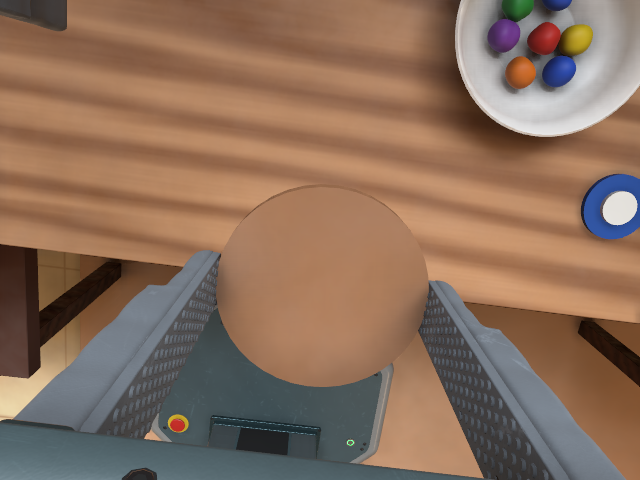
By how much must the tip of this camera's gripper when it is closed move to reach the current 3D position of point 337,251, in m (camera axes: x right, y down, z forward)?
(0.007, -0.018, -0.013)

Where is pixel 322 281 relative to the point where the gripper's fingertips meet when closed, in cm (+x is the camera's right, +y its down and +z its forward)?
(0.0, -0.5, -1.0)

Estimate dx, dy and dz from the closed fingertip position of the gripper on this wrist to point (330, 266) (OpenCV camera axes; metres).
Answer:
(0.004, -0.012, -0.012)

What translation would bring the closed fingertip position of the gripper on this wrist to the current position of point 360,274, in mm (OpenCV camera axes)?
(16, -8, -11)

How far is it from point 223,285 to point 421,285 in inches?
3.28

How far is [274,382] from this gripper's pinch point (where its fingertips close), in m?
0.91

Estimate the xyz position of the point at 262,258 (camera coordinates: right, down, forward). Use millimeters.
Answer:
(-24, 8, 195)

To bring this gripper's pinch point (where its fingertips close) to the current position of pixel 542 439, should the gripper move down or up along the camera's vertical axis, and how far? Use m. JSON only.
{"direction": "down", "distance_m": 0.022}

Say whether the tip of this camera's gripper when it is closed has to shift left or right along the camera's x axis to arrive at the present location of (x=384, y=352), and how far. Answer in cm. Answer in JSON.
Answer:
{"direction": "right", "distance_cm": 2.8}

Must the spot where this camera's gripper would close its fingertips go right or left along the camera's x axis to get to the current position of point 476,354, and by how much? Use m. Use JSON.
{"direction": "right", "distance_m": 0.047}

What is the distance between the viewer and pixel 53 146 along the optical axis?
1.577ft

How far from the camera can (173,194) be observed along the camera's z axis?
49.5 cm

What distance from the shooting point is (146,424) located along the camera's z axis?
0.12 meters

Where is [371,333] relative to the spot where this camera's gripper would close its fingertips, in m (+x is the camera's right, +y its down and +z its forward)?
(0.022, 0.018, -0.004)

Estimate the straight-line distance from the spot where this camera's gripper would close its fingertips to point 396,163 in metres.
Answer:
0.31

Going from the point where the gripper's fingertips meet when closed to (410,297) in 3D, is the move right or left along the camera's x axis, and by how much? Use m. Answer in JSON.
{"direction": "right", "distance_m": 0.038}

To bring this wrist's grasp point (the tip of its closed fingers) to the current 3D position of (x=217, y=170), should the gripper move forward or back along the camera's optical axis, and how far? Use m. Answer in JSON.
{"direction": "forward", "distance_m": 0.282}

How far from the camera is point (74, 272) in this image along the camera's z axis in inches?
50.33

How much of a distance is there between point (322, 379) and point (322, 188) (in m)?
0.09

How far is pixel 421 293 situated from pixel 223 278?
84 mm
